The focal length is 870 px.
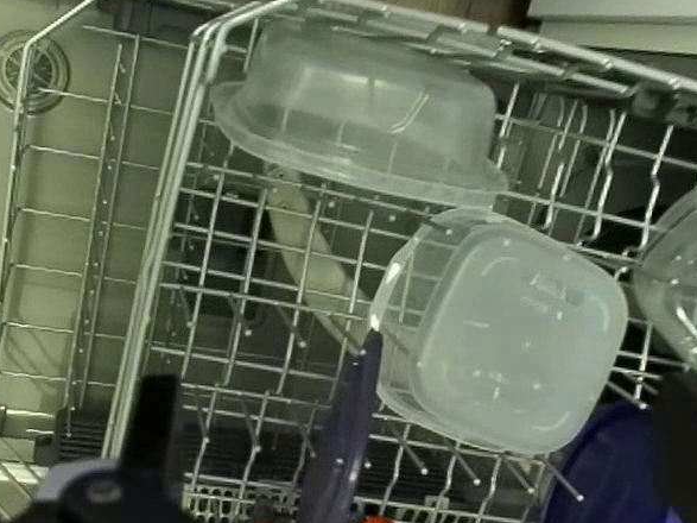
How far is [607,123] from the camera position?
673 millimetres

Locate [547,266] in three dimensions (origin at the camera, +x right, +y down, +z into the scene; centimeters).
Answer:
(12.6, 0.4, 57.5)

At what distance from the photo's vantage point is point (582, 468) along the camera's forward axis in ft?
2.269

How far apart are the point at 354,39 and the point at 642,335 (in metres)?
0.360

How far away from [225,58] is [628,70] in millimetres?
262

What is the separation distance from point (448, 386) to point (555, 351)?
0.073 meters

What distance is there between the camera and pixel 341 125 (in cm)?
47.7

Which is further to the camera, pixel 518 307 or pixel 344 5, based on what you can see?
pixel 518 307

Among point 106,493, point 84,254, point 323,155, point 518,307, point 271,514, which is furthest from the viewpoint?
point 84,254

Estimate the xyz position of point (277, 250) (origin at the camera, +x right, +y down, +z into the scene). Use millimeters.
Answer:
(-56, -8, 679)

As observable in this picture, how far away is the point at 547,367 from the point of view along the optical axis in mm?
577

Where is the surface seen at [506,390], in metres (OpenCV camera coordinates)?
(0.101, 0.084, 0.575)

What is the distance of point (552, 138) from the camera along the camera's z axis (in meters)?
0.665

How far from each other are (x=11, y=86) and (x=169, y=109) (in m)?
0.165

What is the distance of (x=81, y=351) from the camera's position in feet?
3.209

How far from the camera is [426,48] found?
1.648 feet

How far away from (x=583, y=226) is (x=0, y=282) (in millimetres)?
610

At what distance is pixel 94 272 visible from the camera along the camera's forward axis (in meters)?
0.961

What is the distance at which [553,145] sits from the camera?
0.663 m

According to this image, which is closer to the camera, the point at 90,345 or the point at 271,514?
the point at 271,514

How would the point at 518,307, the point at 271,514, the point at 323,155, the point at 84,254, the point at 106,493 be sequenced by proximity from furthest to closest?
1. the point at 84,254
2. the point at 271,514
3. the point at 518,307
4. the point at 323,155
5. the point at 106,493

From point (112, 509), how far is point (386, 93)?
15.63 inches

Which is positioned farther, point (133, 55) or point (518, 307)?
point (133, 55)
